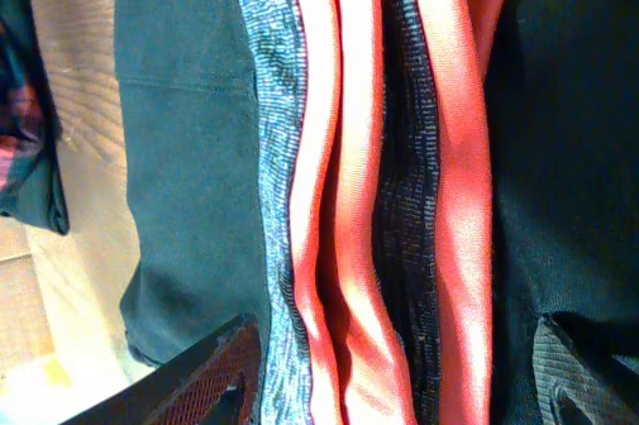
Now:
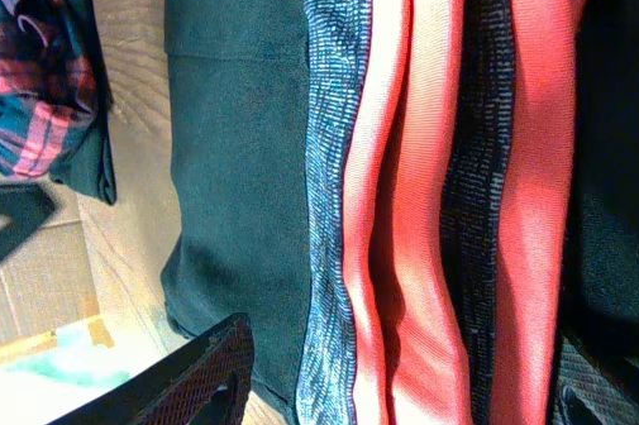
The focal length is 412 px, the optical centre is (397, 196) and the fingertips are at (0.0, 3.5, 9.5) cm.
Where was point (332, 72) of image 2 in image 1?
[277, 107]
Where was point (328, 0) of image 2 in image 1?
[269, 41]
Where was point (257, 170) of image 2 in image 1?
[214, 196]
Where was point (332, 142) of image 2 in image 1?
[278, 174]
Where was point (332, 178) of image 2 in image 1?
[279, 208]
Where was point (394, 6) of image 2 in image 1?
[327, 52]
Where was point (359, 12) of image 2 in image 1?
[296, 55]
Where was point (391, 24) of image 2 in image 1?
[326, 68]
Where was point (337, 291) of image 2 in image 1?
[290, 312]
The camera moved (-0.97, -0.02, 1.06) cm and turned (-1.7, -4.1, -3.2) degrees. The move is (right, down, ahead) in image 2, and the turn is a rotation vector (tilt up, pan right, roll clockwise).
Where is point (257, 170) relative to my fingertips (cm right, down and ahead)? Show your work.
Match in image 1: (214, 196)
Lens distortion: small
With the camera's turn undone = (214, 196) rotated by (1.7, 4.1, 3.2) degrees = (249, 175)
Disparity in x = 249 − 257 = -8 px, too small to triangulate
Depth ≈ 17.8 cm
Right of the camera = (x − centre x) × depth ÷ focal length = (257 − 397) × 17.8 ÷ 412 = -6.0 cm
Down from the camera = (y − centre y) × depth ÷ focal length = (170 − 196) × 17.8 ÷ 412 = -1.1 cm
From the fingertips = (right, down, depth) − fingertips = (-6.0, -1.1, 17.8) − (0.0, 3.5, 9.5) = (-6.0, -4.6, 8.3) cm
Would the fingertips close on that exact spot? no
